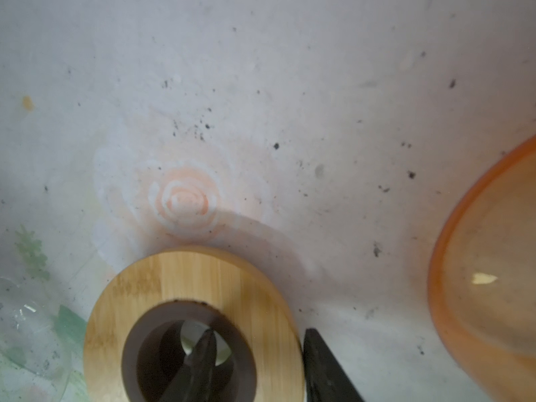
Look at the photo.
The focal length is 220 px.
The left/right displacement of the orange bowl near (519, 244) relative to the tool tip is 9.6 cm right.
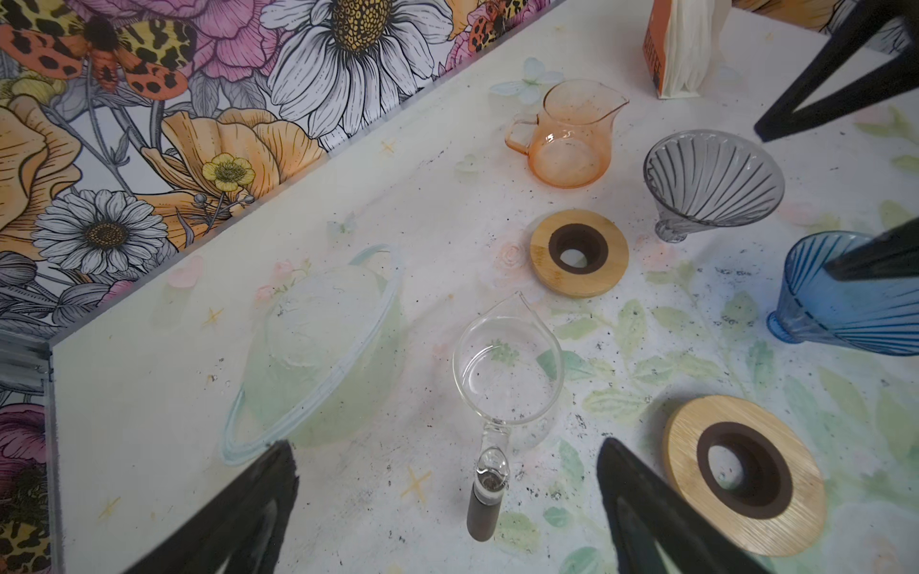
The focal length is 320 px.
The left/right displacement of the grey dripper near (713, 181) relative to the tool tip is 27.4 cm right.
